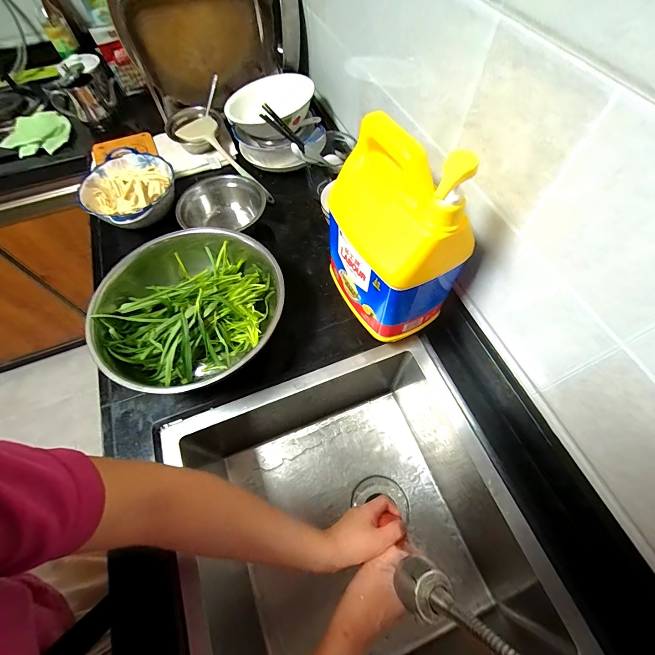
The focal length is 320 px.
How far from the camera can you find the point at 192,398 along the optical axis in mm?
519

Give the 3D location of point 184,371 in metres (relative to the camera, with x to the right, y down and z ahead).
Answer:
(-0.228, 0.070, 0.514)

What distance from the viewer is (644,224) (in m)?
0.254

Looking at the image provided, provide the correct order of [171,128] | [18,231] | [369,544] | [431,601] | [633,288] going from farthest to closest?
[18,231], [171,128], [369,544], [431,601], [633,288]

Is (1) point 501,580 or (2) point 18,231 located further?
(2) point 18,231

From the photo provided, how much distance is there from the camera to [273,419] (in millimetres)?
613

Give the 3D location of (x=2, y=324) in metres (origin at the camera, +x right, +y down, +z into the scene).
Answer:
(-1.147, -0.012, 1.143)

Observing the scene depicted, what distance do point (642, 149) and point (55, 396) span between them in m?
1.733

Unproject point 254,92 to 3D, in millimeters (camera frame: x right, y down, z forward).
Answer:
(-176, -567, 780)

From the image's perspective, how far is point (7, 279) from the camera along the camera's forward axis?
1.023 metres

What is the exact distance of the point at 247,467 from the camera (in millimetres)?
654

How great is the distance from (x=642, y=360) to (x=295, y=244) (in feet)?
1.835

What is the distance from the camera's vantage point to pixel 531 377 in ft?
1.416

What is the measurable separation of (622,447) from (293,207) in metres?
0.669

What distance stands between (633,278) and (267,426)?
56.7cm

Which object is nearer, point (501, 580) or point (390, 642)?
point (390, 642)

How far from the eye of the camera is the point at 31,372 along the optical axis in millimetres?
1327

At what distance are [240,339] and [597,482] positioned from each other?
52.0cm

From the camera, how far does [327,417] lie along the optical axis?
27.30 inches

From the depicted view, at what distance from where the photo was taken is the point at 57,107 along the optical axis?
34.26 inches

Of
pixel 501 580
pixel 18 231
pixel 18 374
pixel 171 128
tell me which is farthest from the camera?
pixel 18 374

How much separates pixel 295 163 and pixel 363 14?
1.098 feet

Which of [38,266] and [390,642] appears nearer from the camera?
[390,642]
